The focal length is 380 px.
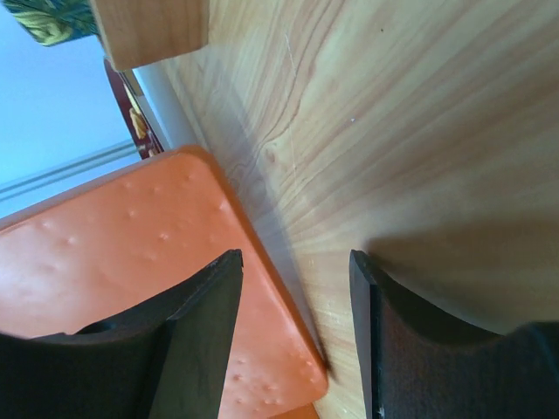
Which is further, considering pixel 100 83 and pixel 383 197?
pixel 100 83

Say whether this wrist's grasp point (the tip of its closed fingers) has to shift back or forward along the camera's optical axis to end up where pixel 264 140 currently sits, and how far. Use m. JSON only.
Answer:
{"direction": "forward", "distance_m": 0.041}

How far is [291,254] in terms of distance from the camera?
233 mm

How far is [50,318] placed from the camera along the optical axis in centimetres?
19.3

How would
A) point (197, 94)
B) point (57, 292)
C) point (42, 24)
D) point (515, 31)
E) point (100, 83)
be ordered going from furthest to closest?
point (100, 83), point (197, 94), point (57, 292), point (42, 24), point (515, 31)

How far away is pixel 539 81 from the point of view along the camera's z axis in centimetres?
6.2

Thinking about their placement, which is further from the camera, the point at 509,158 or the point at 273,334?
the point at 273,334

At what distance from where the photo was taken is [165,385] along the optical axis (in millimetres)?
72

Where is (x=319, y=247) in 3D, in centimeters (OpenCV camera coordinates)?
(2.0, 1.9, 18.7)

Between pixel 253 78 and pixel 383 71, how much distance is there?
0.086 meters

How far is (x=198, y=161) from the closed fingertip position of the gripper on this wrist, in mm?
65

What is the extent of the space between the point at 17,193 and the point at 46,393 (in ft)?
3.586

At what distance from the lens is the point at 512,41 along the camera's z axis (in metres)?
0.063

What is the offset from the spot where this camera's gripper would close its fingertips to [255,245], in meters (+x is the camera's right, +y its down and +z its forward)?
(-0.019, 0.000, 0.050)

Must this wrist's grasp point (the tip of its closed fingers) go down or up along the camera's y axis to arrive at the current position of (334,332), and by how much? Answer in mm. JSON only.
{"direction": "down", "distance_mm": 55}

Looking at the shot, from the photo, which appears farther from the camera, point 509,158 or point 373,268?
point 373,268

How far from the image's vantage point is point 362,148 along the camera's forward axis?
0.119m

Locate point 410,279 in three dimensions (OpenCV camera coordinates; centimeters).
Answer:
(4.5, 2.4, 12.6)

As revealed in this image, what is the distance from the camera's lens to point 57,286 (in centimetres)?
18.8

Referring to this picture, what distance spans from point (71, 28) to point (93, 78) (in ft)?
2.004

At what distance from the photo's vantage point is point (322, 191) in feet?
0.515

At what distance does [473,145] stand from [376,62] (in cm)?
3.4

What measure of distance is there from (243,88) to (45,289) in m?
0.135

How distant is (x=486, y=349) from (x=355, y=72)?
8.5 centimetres

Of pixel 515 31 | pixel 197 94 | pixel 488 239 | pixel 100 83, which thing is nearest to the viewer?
pixel 515 31

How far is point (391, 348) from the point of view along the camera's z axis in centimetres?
7.3

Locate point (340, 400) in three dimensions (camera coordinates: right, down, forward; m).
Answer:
(0.047, 0.145, 0.283)
